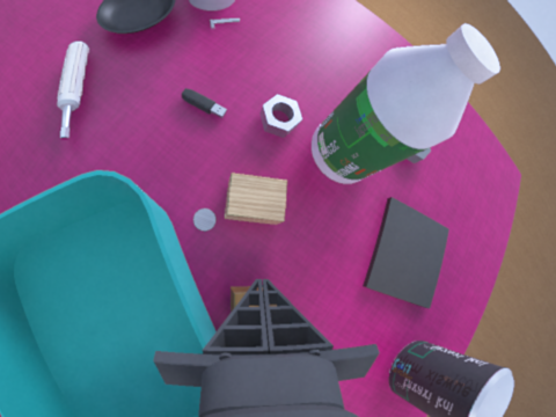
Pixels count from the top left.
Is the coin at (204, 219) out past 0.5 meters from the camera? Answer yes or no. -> No
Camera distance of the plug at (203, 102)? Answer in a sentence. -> It's about 0.229 meters away.
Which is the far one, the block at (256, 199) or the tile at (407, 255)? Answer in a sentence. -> The tile is more distant.
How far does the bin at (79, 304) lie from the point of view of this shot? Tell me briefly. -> 0.187 meters.
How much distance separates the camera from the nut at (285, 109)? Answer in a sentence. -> It's about 0.253 meters away.
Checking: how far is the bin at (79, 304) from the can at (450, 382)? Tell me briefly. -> 0.318 meters or so.
